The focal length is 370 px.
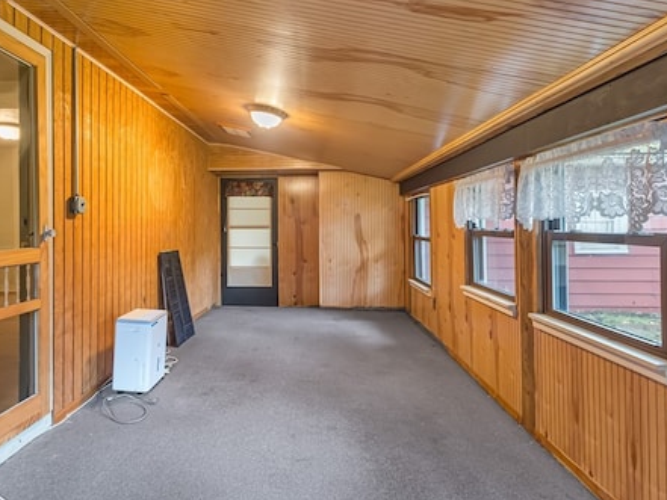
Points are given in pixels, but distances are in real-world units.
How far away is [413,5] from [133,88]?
2.84m

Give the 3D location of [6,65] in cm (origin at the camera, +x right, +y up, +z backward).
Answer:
(-187, 105, -190)

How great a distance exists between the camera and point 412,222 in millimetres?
5502

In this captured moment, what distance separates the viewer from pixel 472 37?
1.54 m

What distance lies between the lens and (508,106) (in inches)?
89.1

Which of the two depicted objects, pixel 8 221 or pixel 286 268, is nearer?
pixel 8 221

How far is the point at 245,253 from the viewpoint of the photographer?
606 cm

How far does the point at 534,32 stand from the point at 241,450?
2.46m

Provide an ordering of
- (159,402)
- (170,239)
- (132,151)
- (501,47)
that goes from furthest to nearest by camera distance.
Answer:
(170,239), (132,151), (159,402), (501,47)

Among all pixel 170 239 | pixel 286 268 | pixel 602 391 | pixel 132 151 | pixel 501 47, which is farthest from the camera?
pixel 286 268

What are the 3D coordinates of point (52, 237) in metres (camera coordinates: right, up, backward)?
(-1.76, 0.08, -2.18)

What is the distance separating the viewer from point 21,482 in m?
1.80

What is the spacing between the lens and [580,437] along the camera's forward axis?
210cm

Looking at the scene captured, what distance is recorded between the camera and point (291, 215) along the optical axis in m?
5.98

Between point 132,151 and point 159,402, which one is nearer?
point 159,402

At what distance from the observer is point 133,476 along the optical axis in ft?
6.24

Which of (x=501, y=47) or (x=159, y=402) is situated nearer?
(x=501, y=47)

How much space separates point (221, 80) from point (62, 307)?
1894 mm

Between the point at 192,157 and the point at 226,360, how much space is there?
280cm

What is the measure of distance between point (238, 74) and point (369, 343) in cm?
306

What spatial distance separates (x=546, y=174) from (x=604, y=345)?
895 millimetres

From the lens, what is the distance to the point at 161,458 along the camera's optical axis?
2059mm

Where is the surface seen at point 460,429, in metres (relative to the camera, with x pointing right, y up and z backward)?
(0.78, -1.13, -2.55)
